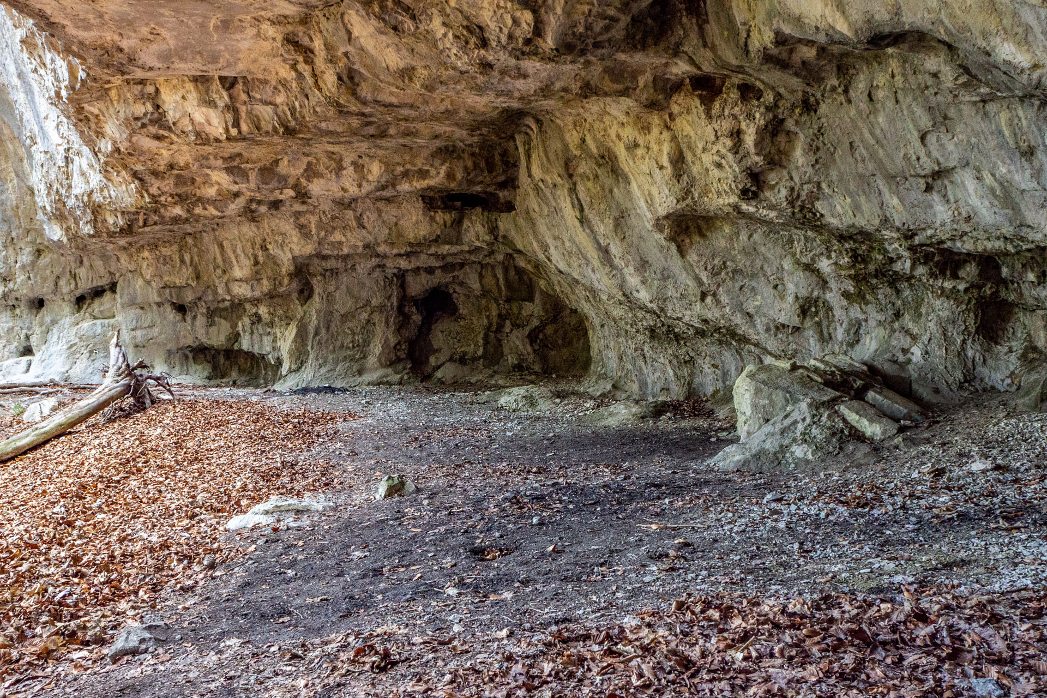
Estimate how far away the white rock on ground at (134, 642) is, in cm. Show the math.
Opposite edges: (109, 649), (168, 629)
Actual size ~ 39.3 cm
Size in pixels = sqrt((168 - 109)**2 + (649 - 629)**2) = 62 px
Focal length ~ 750 px
Distance from the camera = focal length * actual size / size in pixels = 750 * 39.3 / 62 = 475.4 cm
